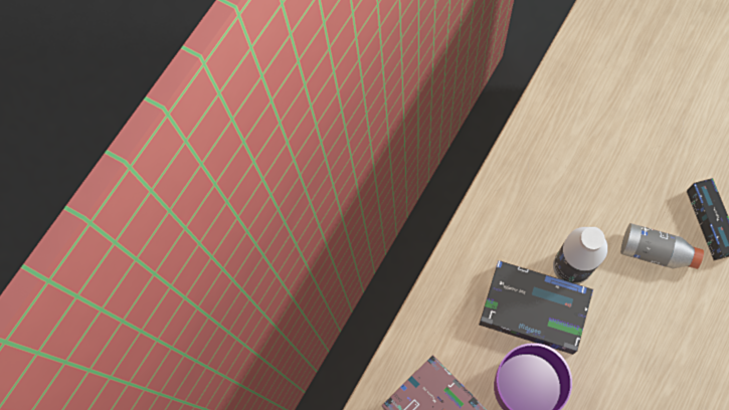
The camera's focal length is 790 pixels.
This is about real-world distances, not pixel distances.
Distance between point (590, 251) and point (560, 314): 11.8 cm
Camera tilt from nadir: 20 degrees
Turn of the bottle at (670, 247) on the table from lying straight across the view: 18 degrees
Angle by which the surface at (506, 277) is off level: 0 degrees
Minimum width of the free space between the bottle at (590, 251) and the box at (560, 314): 0.5 cm
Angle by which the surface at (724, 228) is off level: 0 degrees
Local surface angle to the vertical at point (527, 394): 90 degrees
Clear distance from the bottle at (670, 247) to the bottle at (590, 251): 4.1 cm
